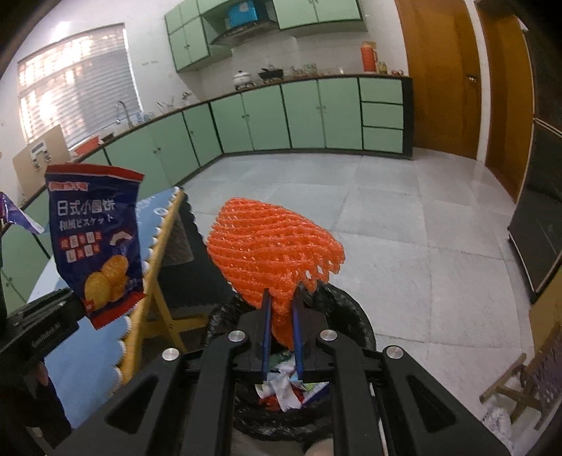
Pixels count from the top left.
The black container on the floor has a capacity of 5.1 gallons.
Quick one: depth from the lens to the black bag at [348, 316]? The distance from the camera to the black bag at [348, 316] is 0.40 meters.
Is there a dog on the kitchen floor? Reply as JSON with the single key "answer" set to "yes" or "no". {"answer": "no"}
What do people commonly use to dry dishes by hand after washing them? A tea towel
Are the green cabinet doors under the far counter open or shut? The green cabinet doors under the far counter are shut.
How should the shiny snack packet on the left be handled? Hold it lightly near its top edge so the thin packet doesn't tear or get crushed.
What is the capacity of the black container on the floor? Its capacity is 5.1 gallons.
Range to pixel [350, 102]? From the viewpoint of this photo, pixel [350, 102] is 1.54 meters away.
